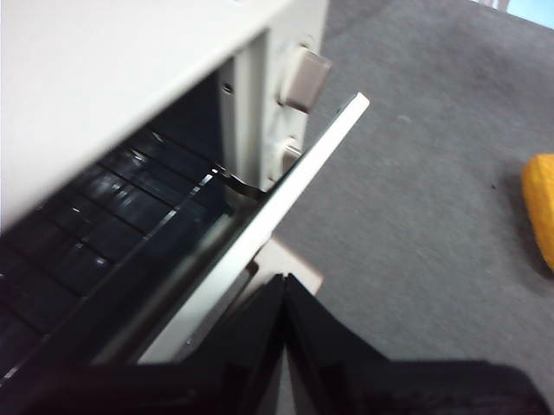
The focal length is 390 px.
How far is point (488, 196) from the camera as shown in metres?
0.402

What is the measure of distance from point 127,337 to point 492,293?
29.3 cm

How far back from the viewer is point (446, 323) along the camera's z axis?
0.321 meters

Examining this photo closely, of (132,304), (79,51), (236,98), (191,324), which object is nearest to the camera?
(191,324)

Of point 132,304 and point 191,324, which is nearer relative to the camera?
point 191,324

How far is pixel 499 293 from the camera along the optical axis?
34.0cm

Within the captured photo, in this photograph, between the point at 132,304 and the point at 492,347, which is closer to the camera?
the point at 132,304

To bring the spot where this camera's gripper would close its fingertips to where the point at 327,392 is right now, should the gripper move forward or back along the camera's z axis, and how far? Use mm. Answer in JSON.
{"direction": "back", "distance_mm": 57}

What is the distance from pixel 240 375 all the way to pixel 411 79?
1.670 ft

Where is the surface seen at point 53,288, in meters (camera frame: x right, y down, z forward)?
(-0.163, 0.057, 0.279)

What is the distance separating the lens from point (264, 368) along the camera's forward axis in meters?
0.089

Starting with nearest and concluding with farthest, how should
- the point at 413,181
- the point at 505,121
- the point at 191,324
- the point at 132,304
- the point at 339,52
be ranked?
the point at 191,324, the point at 132,304, the point at 413,181, the point at 505,121, the point at 339,52

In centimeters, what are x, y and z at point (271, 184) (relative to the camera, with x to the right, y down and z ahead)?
(-0.9, -1.8, 30.5)

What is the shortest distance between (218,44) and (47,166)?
0.277ft

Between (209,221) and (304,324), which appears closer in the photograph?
(304,324)

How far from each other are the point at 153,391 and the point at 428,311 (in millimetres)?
312

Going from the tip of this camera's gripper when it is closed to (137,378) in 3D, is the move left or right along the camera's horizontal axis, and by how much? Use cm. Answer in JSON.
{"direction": "left", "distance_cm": 2.1}

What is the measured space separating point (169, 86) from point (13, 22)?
5.4 centimetres

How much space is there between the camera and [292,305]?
0.105 meters

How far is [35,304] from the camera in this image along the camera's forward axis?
0.271 metres

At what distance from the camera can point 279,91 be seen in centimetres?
22.9

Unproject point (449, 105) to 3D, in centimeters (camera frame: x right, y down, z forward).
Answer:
(20.3, -12.6, 48.2)

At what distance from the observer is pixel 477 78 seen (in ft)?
1.694

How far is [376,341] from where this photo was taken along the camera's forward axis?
308mm

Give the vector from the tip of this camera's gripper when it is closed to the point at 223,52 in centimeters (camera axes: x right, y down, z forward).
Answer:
(-2.6, -9.5, 4.2)

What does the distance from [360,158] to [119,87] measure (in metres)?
0.311

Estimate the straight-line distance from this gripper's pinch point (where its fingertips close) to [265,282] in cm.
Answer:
17.9
